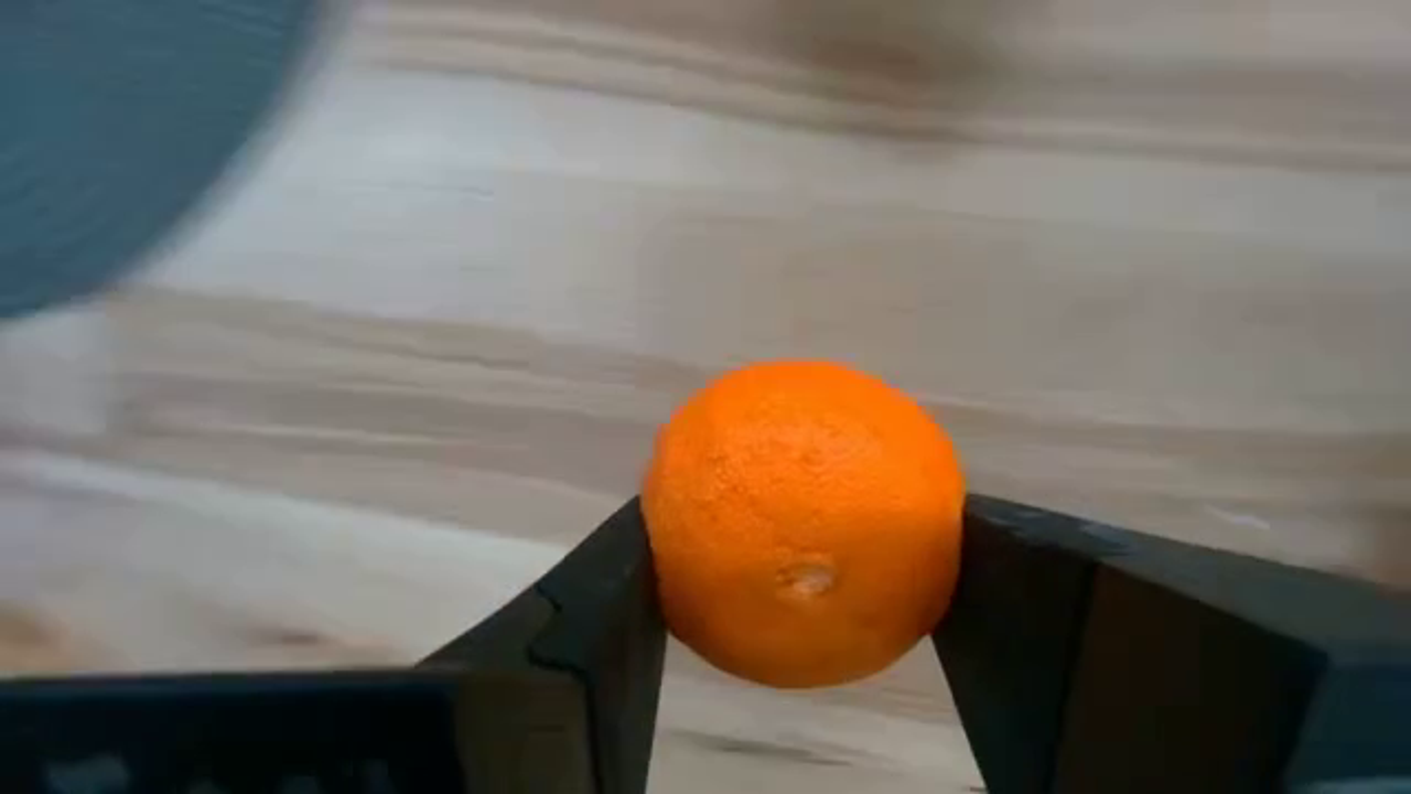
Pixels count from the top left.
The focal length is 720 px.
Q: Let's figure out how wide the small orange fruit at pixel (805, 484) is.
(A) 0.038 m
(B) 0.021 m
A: A
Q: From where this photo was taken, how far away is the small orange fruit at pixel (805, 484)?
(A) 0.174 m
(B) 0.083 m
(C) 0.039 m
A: B
